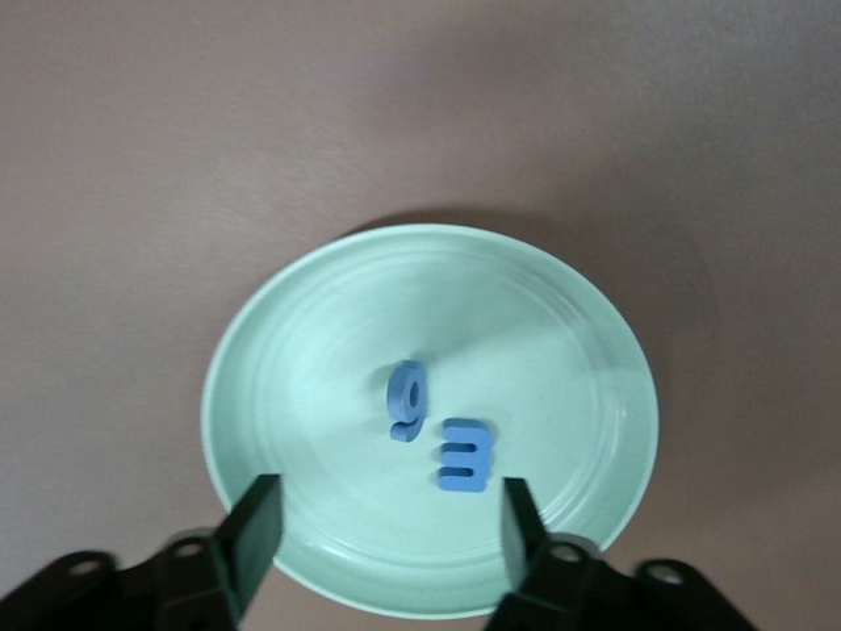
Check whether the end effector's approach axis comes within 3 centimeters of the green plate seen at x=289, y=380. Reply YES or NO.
NO
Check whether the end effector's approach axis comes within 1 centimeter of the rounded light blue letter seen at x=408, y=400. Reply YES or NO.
NO
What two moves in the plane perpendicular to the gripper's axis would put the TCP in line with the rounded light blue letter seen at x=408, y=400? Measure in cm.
Shift 0.3 centimeters to the right and 2.2 centimeters up.
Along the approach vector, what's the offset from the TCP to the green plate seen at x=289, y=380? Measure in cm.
7.8 centimeters or so.
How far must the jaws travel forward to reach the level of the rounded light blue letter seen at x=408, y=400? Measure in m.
Roughly 0.061 meters ahead of the tips.
